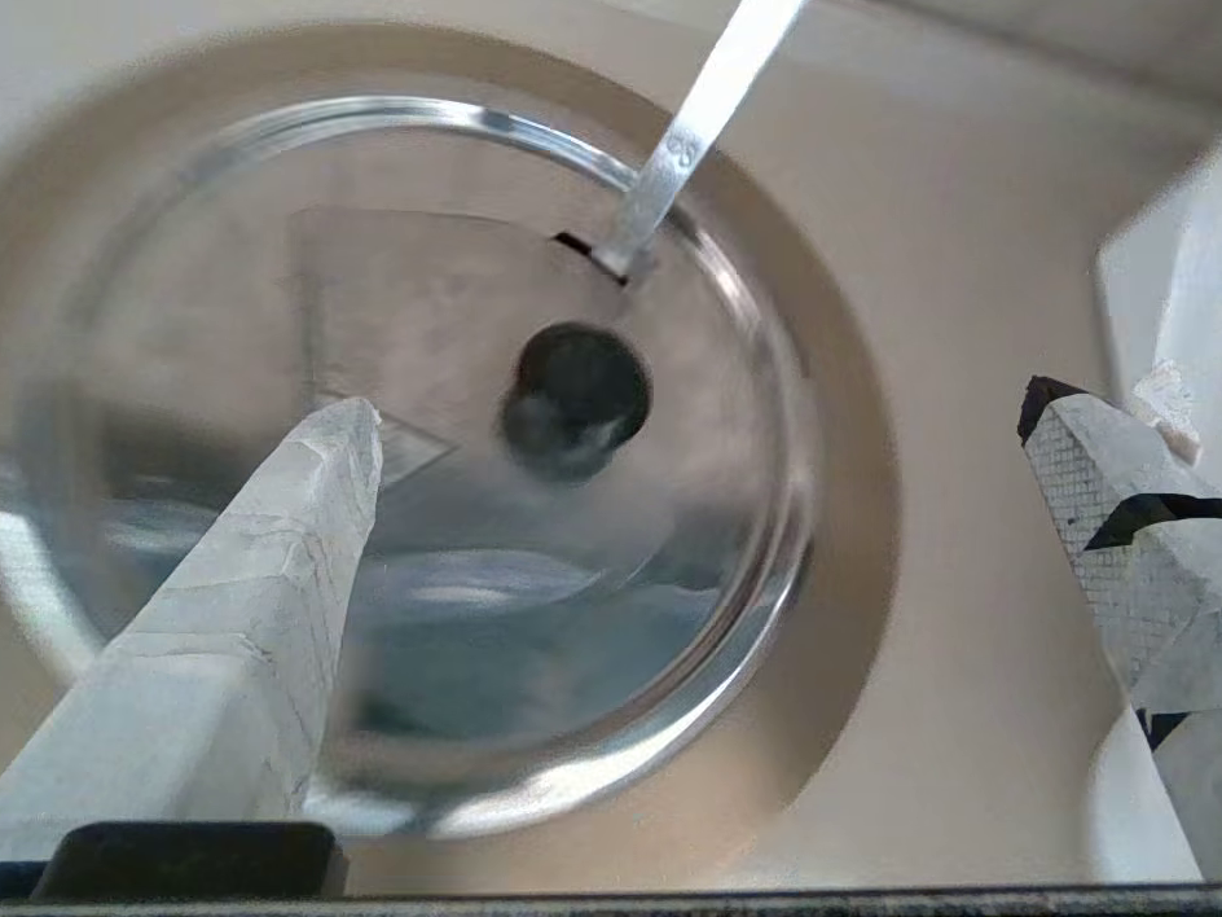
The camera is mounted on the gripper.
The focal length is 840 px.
How wide is the knob at (579, 398) from the gripper's point of view? Roughly is fine.
That'd be about 4 cm.
